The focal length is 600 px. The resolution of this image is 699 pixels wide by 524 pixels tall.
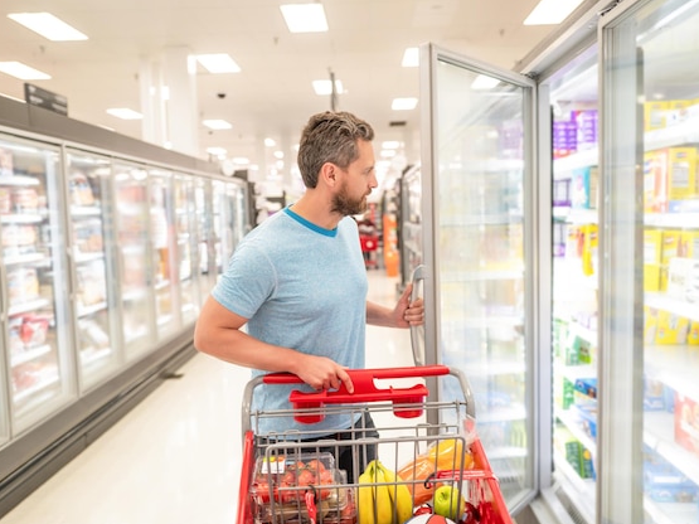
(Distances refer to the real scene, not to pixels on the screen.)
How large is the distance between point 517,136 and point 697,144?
94 centimetres

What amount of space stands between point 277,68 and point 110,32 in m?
2.83

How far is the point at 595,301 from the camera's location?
3062 mm

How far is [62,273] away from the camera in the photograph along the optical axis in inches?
162

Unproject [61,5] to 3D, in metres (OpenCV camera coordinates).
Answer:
(-3.26, -2.90, 6.82)

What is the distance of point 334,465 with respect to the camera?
139cm

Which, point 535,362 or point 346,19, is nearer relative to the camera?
point 535,362

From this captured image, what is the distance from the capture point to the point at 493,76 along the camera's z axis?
2.41 meters

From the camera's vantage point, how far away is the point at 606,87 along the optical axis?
187 centimetres

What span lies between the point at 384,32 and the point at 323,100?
4.72 metres

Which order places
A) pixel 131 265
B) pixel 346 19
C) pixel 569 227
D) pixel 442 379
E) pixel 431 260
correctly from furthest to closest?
pixel 346 19, pixel 131 265, pixel 569 227, pixel 442 379, pixel 431 260

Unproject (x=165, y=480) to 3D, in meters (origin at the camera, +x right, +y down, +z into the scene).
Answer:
(-1.10, 1.30, 3.58)

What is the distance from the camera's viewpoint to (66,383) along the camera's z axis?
4126 mm

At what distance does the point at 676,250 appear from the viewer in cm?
206

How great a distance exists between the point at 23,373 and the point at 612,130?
12.6 ft

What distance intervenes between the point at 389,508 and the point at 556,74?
1918 mm

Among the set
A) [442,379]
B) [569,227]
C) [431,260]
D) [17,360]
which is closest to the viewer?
[431,260]

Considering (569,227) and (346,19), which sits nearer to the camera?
(569,227)

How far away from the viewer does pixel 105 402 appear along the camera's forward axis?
4.45 meters

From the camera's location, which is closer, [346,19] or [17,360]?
[17,360]

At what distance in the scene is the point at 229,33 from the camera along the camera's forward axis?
795 centimetres

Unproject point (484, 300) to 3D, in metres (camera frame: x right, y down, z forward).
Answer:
(0.66, 0.19, 2.92)

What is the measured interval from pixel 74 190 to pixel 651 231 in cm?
400
